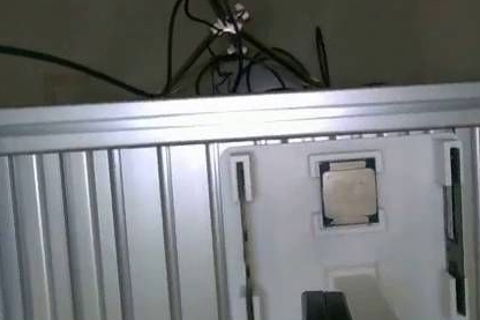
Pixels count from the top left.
the square silver processor chip @ (346, 181)_width (inches)	1.7
the square silver processor chip @ (346, 181) distance from lens (inches)	14.0
